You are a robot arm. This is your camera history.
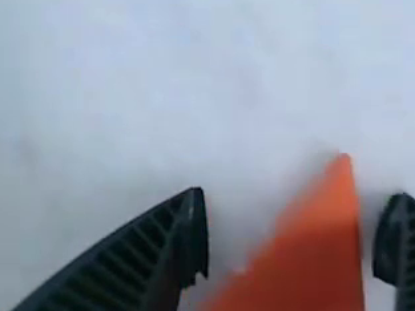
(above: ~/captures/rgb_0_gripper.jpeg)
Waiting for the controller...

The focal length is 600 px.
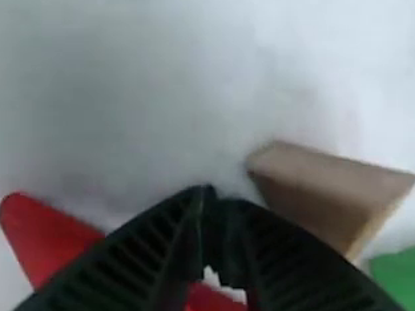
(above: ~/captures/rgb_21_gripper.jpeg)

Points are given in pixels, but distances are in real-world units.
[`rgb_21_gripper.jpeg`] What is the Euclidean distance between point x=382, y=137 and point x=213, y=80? distance from point x=382, y=137 to point x=213, y=80 is roughly 3.7 cm
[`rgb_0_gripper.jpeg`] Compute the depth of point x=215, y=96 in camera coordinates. The camera's distance to point x=215, y=96 comes out to 12.0 cm.
